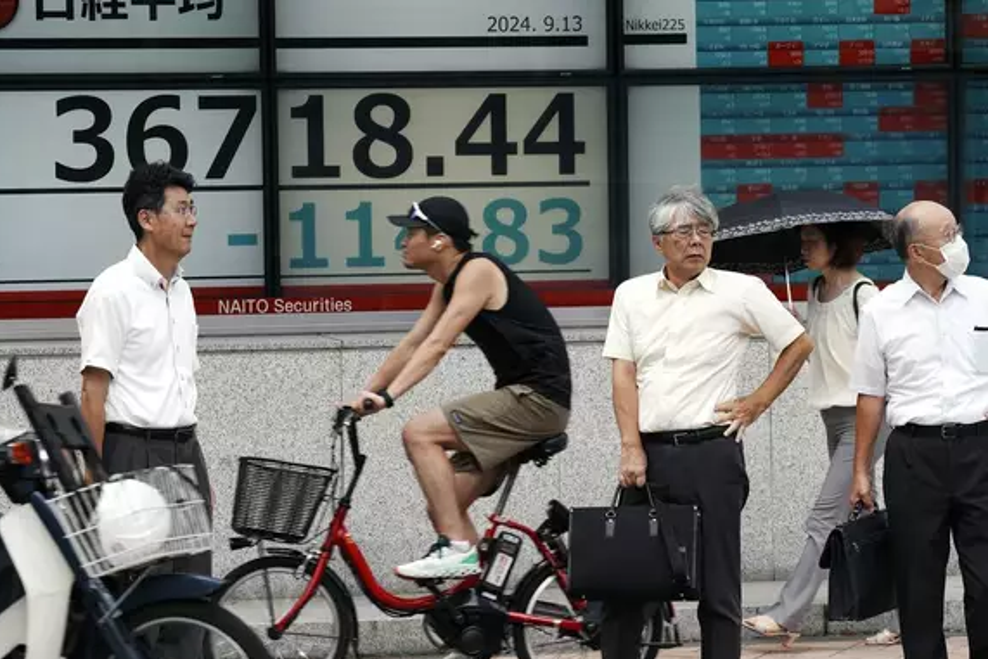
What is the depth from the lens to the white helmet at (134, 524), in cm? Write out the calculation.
Edges: (128, 478), (128, 568)
True span across the line of sight ≈ 25.1 cm
Span in pixels = 568 − 478 = 90 px
Focal length ≈ 4250 px
Depth = focal length × true span ÷ span in pixels = 4250 × 25.1 ÷ 90 = 1185.3 cm
